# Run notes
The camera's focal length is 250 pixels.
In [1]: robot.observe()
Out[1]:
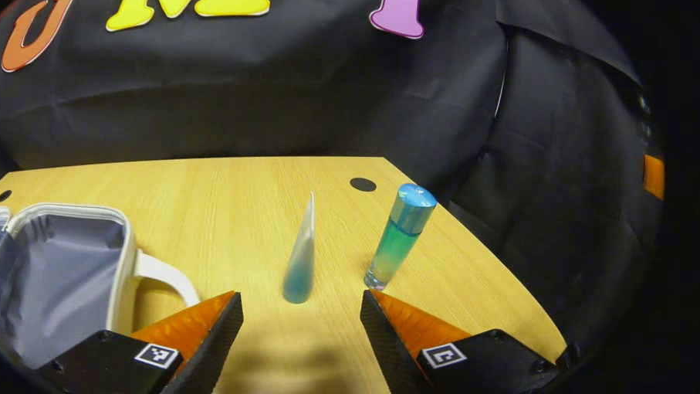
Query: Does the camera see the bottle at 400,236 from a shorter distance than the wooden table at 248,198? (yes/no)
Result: yes
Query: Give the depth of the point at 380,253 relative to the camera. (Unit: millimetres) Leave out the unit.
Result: 238
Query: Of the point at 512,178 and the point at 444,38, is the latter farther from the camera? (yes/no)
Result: no
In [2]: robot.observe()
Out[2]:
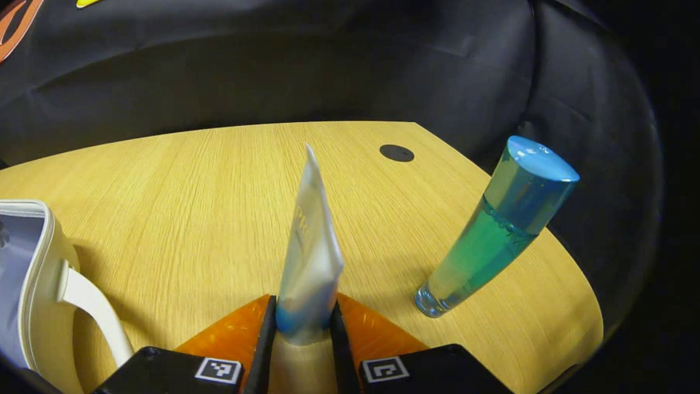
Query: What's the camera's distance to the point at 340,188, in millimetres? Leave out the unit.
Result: 250
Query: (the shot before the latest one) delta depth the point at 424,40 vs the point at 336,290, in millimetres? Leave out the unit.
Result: 219
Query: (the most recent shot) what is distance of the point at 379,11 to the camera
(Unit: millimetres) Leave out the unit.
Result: 298
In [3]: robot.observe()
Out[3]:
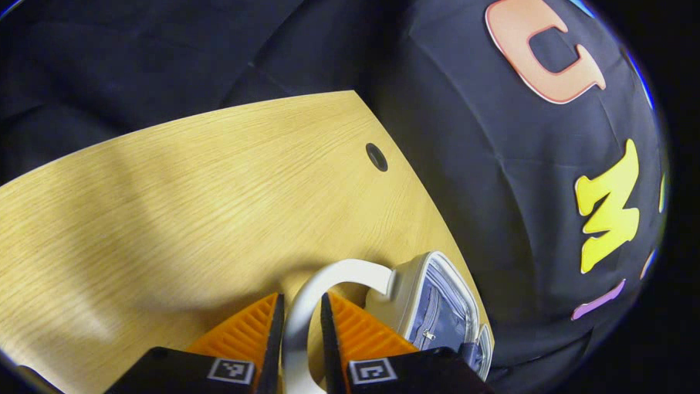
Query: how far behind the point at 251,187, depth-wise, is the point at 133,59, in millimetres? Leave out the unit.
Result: 103
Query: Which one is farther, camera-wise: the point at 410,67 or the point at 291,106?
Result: point at 410,67
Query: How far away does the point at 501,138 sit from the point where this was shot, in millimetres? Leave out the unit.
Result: 404
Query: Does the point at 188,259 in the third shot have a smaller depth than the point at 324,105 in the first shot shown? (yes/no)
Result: yes
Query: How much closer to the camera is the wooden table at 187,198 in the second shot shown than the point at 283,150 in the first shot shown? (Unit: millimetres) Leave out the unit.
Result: 305
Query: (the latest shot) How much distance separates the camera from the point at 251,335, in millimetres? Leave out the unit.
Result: 82
